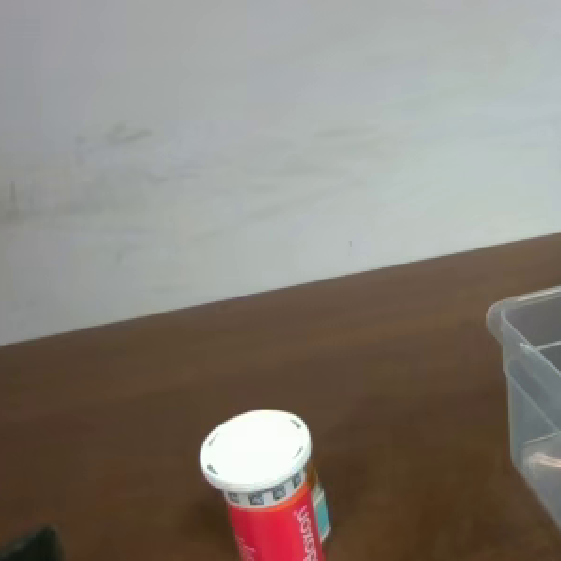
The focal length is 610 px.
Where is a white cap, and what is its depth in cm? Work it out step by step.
Location: (256, 448)
Opposite edges: (200, 451), (309, 451)
Size in pixels = 309 - 200 = 109 px
Real size ~ 3.4 cm
Depth = focal length * real size / size in pixels = 610 * 3.4 / 109 = 19.0 cm
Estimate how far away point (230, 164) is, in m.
0.569
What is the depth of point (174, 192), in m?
0.568
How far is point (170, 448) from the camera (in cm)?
41.8
